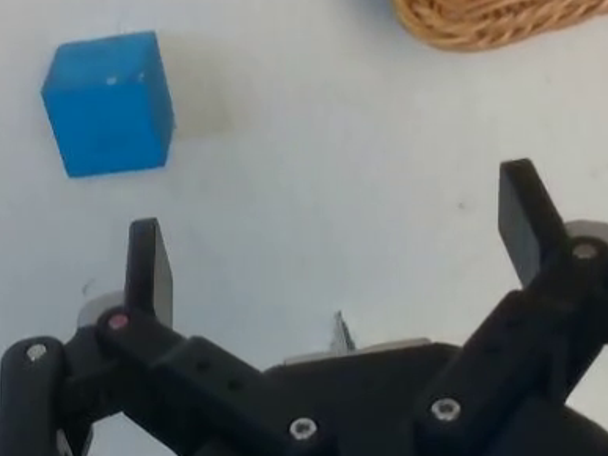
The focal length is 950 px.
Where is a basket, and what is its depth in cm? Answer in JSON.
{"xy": [464, 0], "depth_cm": 40.1}
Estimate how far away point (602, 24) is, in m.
0.46
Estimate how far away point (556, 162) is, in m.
0.51
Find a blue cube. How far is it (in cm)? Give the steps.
Position in the image: (107, 101)
Opposite edges: (98, 40), (117, 171)
Size in pixels = √((117 - 98)² + (171 - 40)²) = 132 px
Actual size ≈ 6.5 cm
Distance = focal length · actual size / size in pixels = 950 · 6.5 / 132 = 46.8 cm
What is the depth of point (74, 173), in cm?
47.5
